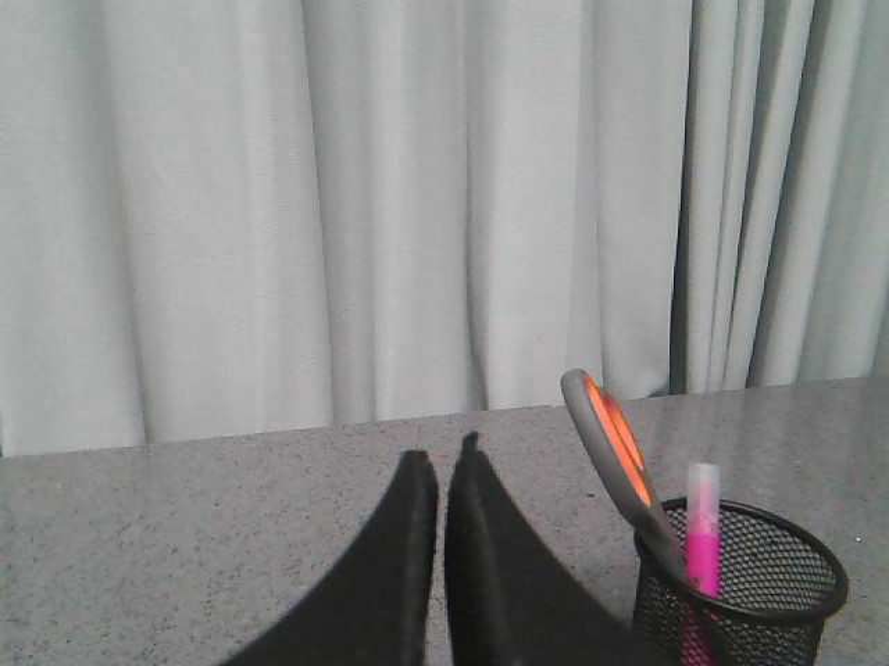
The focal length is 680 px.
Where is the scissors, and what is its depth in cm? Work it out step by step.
Position in the image: (609, 443)
Opposite edges: (576, 369), (667, 569)
Size in the image = √((667 - 576)² + (569 - 369)²) = 220 px
Physical size ≈ 9.3 cm
Distance from the camera = focal length · physical size / size in the image = 680 · 9.3 / 220 = 28.7 cm
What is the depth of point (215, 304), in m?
0.578
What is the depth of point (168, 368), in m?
0.594
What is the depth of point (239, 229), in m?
0.555
